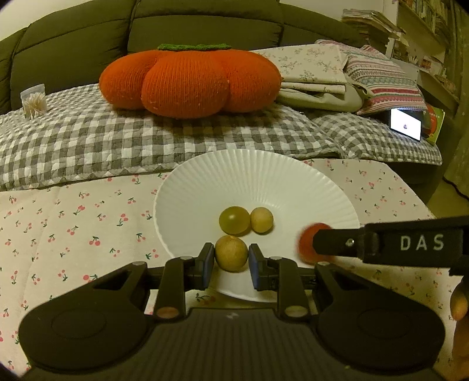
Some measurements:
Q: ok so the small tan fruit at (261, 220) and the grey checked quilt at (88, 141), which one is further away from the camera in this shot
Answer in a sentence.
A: Comparing the grey checked quilt at (88, 141) and the small tan fruit at (261, 220), the more distant object is the grey checked quilt.
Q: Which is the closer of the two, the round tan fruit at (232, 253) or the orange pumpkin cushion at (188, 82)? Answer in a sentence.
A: In the comparison between the round tan fruit at (232, 253) and the orange pumpkin cushion at (188, 82), the closer to the camera is the round tan fruit.
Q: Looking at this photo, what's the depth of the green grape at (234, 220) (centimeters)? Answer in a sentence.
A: The camera sees the green grape at (234, 220) at a depth of 21.5 cm.
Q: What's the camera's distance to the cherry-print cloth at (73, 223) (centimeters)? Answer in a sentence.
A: Relative to the camera, the cherry-print cloth at (73, 223) sits at a depth of 21.4 cm.
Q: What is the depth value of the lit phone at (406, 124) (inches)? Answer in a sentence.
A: The distance from the camera to the lit phone at (406, 124) is 19.2 in.
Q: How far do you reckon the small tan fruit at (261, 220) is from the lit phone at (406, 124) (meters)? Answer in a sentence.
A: The distance separating the small tan fruit at (261, 220) and the lit phone at (406, 124) is roughly 0.625 m.
